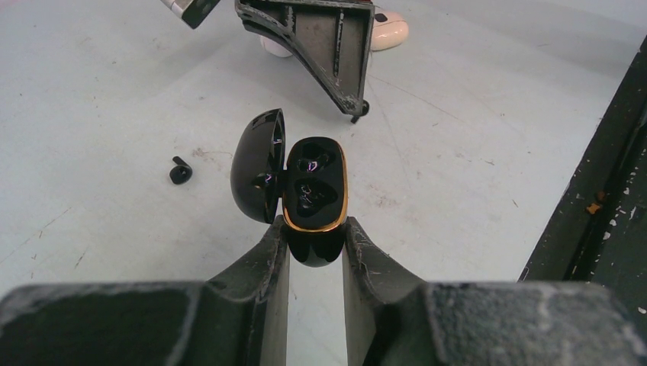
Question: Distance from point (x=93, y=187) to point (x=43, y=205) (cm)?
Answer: 4.2 cm

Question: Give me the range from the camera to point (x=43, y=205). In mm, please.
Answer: 276 mm

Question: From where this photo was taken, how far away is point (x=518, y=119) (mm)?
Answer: 295 mm

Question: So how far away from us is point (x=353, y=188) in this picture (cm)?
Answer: 26.7 cm

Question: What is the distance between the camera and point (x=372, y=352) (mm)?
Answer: 64 mm

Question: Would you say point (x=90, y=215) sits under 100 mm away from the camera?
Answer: No

